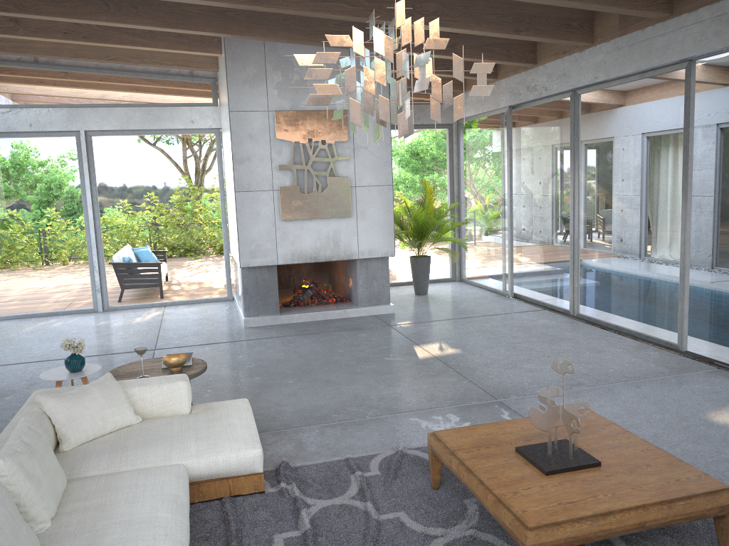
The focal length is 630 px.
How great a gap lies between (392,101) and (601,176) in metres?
5.25

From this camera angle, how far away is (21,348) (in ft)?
24.3

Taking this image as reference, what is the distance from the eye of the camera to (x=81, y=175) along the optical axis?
9.23m

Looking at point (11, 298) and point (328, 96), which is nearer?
point (328, 96)

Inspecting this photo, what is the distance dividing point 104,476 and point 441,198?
832cm

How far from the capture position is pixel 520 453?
319 cm

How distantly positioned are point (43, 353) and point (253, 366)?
267 cm

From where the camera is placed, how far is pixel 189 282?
9.86m

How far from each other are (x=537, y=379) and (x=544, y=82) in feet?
13.6

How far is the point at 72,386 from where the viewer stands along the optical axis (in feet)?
13.5

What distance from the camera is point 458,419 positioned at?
15.3 feet

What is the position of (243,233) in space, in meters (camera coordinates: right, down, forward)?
(-1.50, -0.49, 7.86)

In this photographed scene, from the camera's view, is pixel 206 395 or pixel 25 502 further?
pixel 206 395

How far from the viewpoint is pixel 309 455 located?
4132 mm

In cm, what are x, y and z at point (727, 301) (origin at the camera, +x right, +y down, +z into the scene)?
(497, 39, 863)

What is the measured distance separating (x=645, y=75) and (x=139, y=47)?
19.1 ft

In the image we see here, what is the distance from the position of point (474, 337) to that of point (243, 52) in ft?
14.2

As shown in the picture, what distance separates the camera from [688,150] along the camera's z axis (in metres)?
5.84

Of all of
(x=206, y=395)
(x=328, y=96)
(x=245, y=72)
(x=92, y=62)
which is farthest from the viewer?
(x=92, y=62)

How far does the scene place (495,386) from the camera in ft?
17.5

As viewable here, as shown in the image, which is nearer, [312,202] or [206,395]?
[206,395]

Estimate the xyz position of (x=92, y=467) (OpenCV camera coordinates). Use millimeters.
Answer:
(-1471, 1051, 3409)

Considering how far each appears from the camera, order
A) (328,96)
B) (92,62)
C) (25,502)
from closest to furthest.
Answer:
(328,96) → (25,502) → (92,62)
